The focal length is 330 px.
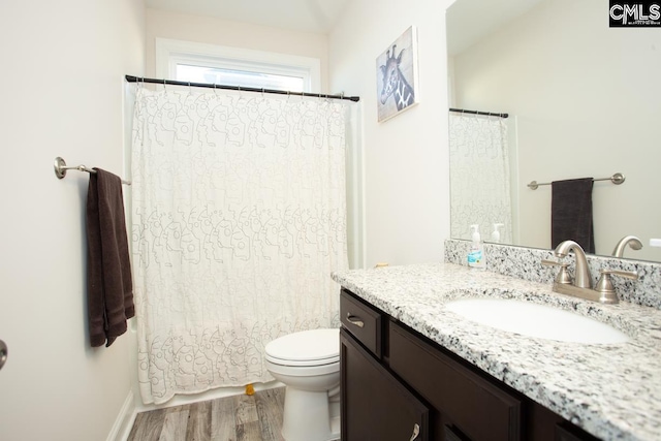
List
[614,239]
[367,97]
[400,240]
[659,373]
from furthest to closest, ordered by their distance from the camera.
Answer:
1. [367,97]
2. [400,240]
3. [614,239]
4. [659,373]

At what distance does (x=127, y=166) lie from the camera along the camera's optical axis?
1.89 metres

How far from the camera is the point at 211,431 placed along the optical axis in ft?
5.58

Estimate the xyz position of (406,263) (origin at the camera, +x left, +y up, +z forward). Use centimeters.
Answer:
(-40, -23, 173)

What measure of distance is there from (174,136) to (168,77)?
898 millimetres

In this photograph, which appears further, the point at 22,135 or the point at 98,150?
the point at 98,150

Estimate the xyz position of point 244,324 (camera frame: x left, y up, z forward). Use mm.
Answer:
(543, -657, 2051)

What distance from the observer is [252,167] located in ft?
6.73

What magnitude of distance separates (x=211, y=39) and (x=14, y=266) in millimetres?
2329

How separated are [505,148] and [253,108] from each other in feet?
4.91

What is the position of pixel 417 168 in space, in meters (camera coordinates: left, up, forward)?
(-0.43, 0.25, 1.61)

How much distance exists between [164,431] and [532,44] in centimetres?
234

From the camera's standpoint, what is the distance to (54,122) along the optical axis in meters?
1.05

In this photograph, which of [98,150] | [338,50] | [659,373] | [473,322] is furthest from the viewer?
[338,50]

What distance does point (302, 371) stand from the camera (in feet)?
4.90

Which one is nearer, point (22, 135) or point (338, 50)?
point (22, 135)

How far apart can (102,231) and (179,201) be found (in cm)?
67

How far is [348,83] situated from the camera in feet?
7.98

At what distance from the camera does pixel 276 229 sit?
2.09 metres

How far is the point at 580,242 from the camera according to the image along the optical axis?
2.96 ft

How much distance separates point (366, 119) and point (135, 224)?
155 cm

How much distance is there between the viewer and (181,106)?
1.93 metres

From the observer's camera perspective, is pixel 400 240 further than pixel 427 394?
Yes
